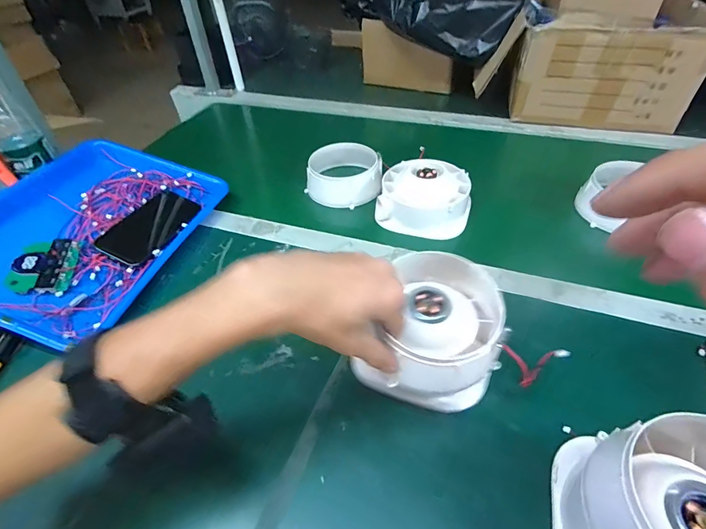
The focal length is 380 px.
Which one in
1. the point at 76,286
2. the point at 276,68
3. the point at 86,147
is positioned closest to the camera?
the point at 76,286

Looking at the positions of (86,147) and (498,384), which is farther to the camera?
(86,147)

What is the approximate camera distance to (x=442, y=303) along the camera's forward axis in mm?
367

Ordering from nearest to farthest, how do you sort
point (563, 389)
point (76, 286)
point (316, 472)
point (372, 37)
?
1. point (316, 472)
2. point (563, 389)
3. point (76, 286)
4. point (372, 37)

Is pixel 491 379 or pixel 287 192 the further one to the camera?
pixel 287 192

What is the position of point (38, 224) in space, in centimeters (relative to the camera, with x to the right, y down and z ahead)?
(-46.1, -5.8, 55.8)

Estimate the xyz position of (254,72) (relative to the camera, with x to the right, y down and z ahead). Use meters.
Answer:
(-0.268, -0.519, 1.030)

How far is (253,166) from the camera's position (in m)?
1.061

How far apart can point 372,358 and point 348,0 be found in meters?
0.878

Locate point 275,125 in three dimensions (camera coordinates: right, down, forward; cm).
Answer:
(-21.3, -38.2, 104.3)

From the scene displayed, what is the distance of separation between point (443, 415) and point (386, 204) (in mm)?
304

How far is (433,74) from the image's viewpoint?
0.862 metres

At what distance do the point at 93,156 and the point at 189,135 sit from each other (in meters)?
0.342

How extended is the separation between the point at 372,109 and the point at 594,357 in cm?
64.4

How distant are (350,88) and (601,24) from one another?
1.971 feet

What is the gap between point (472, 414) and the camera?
358 mm

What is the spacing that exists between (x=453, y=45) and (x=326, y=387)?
686mm

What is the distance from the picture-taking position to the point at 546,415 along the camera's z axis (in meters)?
0.350

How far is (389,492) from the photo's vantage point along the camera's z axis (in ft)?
1.036

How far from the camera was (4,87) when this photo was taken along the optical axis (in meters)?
0.544

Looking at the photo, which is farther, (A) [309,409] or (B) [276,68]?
(B) [276,68]

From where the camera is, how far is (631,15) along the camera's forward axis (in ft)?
2.377

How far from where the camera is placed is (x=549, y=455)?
0.328m
